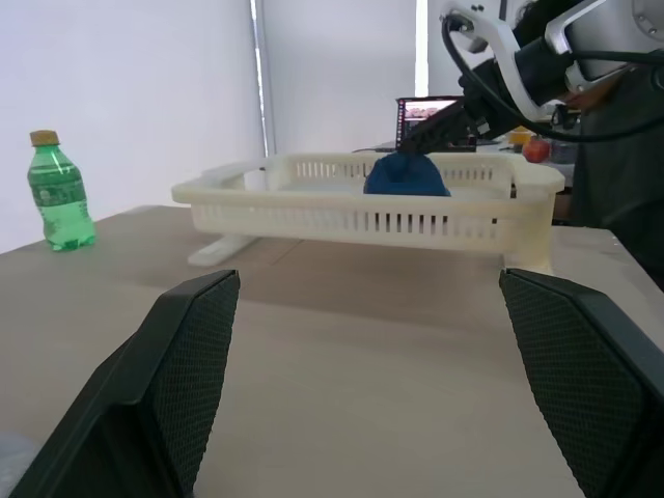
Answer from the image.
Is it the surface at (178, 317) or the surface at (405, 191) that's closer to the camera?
surface at (178, 317)

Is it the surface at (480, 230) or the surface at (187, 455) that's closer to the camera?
surface at (187, 455)

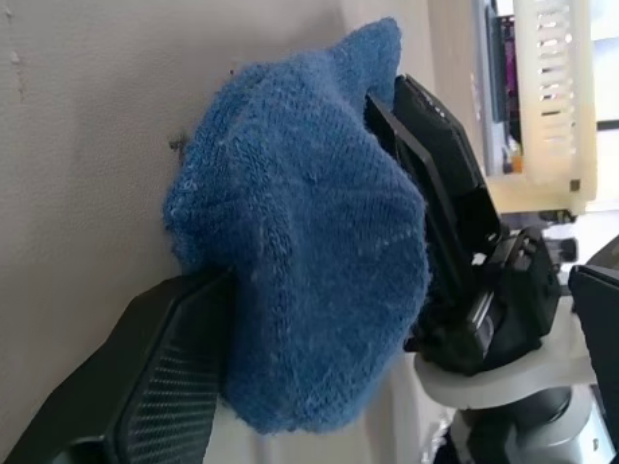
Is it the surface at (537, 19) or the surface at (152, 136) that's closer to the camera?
surface at (152, 136)

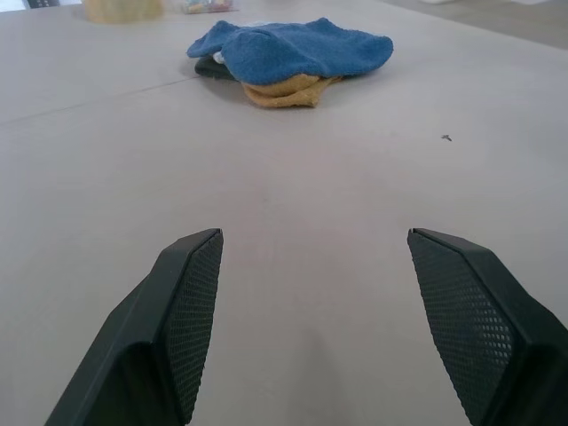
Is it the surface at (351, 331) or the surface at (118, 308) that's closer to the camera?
surface at (118, 308)

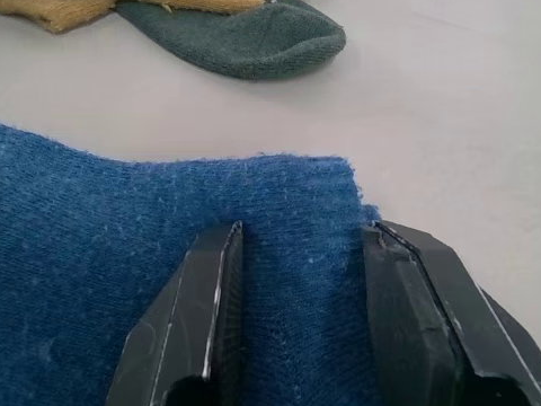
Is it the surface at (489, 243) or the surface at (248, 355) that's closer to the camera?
surface at (248, 355)

